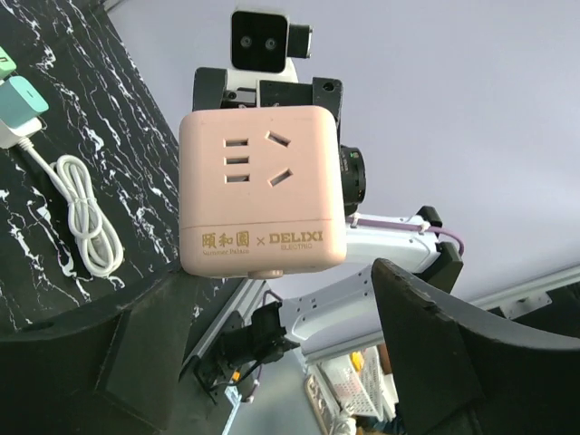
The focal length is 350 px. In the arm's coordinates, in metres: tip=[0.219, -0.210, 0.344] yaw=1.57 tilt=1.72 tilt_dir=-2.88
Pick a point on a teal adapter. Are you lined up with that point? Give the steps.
Teal adapter: pixel (23, 103)
Where the gripper would land if lowered straight down: left of the picture
Offset right in the picture ≈ -0.147 m (measured parallel to the ground, though from here the point appears right of the landing spot)
Offset up in the picture ≈ 0.287 m
Picture right, in the arm's axes = (cos(yaw), sin(yaw)) = (cos(1.57), sin(1.57)) = (0.001, 1.000)
Picture up, in the arm's axes = (-sin(yaw), cos(yaw)) = (-1.000, 0.001)
Move = offset right * picture right + offset up * picture up = -0.147 * (0.001, 1.000) + 0.287 * (-1.000, 0.001) = (-0.287, -0.147) m
New position = tip + move = (0.219, -0.210) + (-0.287, -0.147) = (-0.068, -0.357) m
Distance to move = sqrt((-0.287)^2 + (-0.147)^2) = 0.322 m
Lined up (within 0.02 m)? 0.322 >= 0.02, so no
